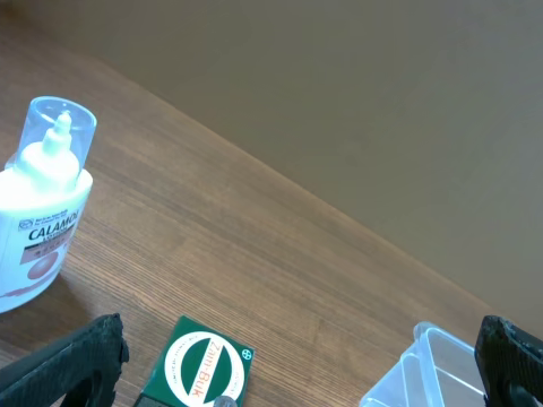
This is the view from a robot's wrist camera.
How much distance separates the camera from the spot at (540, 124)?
Roughly 50.5 centimetres from the viewpoint.
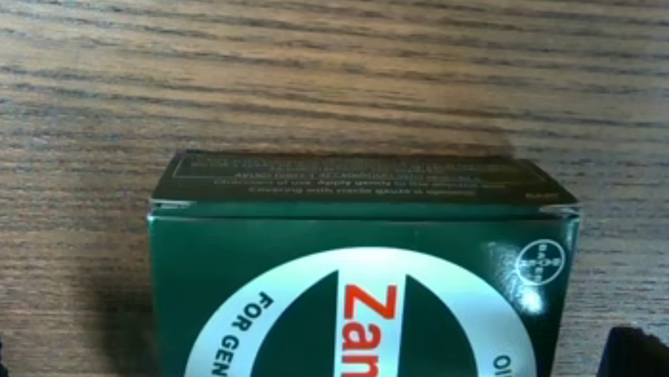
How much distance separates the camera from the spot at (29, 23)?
Roughly 10.0 centimetres from the viewpoint.
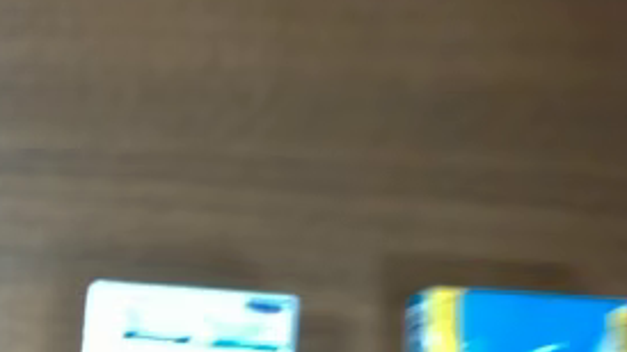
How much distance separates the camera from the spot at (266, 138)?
Roughly 34.9 centimetres from the viewpoint.
